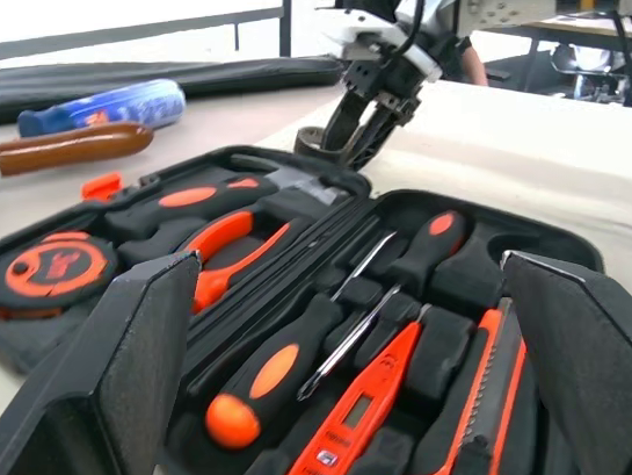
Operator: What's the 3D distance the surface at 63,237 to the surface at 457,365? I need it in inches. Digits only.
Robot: 8.6
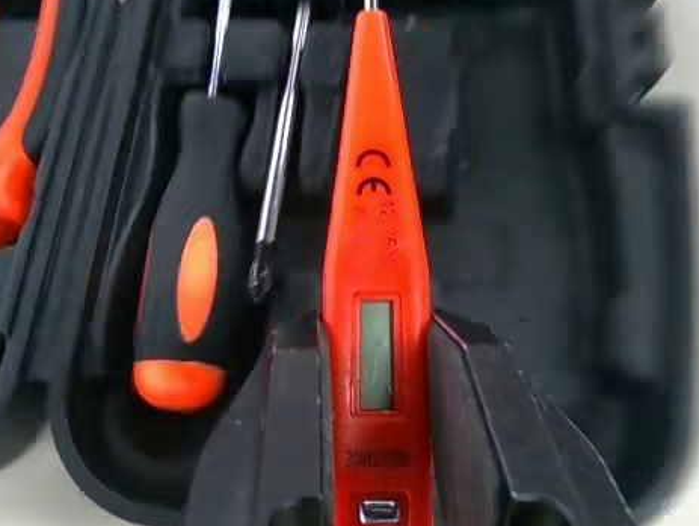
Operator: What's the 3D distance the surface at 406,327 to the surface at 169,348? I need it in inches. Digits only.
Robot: 2.7
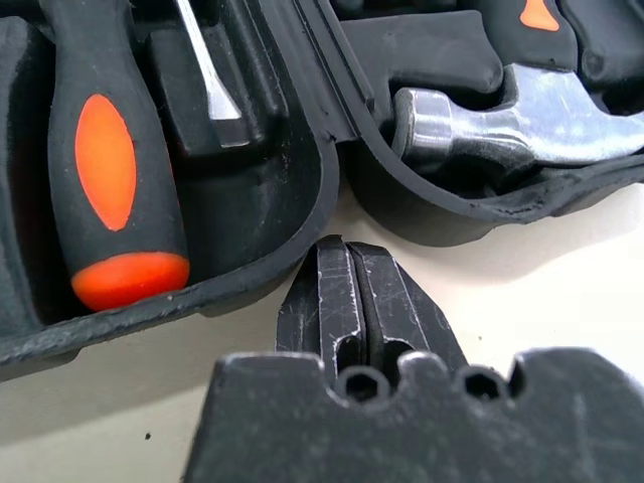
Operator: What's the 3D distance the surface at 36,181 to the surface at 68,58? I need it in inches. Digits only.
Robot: 1.3
